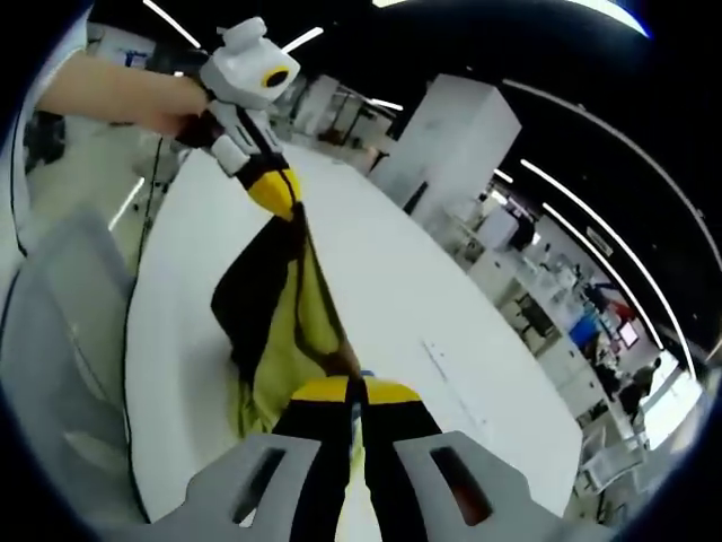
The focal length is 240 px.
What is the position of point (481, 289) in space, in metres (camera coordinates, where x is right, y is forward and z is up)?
(1.261, 2.199, -0.186)

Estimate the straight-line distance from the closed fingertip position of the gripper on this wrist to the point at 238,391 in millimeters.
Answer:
230

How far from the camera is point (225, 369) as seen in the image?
27.3cm

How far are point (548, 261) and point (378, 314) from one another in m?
6.868

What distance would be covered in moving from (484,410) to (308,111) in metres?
6.542

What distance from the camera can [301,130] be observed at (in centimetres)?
532.5

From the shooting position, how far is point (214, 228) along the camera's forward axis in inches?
19.09

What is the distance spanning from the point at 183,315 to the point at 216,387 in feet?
0.420

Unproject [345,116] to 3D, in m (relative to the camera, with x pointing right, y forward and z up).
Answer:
(-0.297, 5.477, 4.145)

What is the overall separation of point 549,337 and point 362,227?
271.8 centimetres

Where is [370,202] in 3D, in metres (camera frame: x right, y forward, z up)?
(0.072, 1.228, 0.361)

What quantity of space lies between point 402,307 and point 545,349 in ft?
7.141

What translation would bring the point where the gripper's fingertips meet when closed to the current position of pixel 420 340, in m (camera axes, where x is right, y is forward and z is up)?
(0.136, 0.401, -0.106)

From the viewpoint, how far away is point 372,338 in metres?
0.466

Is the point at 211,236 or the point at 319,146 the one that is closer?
the point at 211,236

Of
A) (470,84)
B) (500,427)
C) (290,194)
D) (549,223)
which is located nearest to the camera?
(290,194)

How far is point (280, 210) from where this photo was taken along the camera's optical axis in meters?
0.188

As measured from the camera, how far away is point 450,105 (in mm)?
2458

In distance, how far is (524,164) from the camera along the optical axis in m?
3.938

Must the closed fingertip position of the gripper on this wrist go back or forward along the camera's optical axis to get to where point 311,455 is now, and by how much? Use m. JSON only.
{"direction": "back", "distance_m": 0.077}

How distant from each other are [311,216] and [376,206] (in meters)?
0.544

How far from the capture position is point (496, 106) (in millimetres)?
2140

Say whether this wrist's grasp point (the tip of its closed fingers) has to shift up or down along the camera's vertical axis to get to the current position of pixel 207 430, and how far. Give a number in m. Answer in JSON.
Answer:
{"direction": "down", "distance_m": 0.135}

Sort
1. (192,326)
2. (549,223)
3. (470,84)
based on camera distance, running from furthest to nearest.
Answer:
1. (549,223)
2. (470,84)
3. (192,326)

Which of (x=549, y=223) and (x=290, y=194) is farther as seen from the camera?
(x=549, y=223)

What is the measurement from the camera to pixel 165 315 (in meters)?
0.275

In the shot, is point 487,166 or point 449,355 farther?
point 487,166
